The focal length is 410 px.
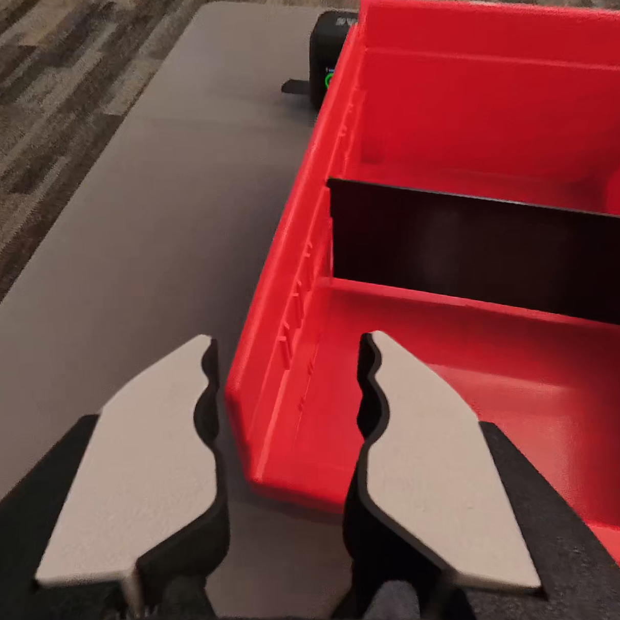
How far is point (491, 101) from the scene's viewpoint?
0.311m

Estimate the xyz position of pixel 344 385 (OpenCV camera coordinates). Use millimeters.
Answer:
(19, 46, 239)

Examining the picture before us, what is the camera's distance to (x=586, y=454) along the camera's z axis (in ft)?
0.706

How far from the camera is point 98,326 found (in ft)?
0.868

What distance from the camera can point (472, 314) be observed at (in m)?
0.269

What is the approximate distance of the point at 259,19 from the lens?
51.3 cm

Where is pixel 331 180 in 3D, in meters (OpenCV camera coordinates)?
(0.010, -0.062, 0.219)

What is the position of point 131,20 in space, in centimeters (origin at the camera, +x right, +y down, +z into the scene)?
(-90.9, -143.1, 227.6)

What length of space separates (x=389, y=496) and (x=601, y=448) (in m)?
0.207

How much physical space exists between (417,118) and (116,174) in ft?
0.793

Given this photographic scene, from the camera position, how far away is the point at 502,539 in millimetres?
64

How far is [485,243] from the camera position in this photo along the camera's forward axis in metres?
0.231

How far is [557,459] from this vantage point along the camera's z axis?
21.3cm

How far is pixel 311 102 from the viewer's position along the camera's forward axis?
1.318ft
